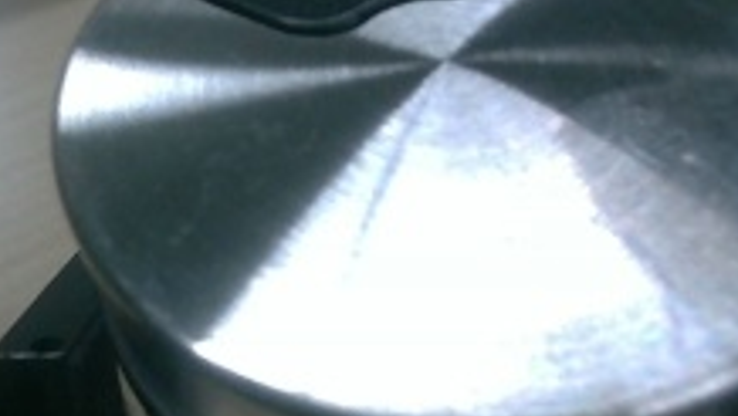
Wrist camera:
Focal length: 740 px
> How far is the brushed-metal lid seen at [451, 143] from pixel [661, 106]? (in centimeters) Leave out the unit.
2.0
> What's the camera depth reading for pixel [387, 49]? (in centimeters) Leave out the unit.
7.1
> Tell me how far into the scene pixel [269, 89] sits, measured from the camera. (in centimeters) Leave out the unit.
6.7
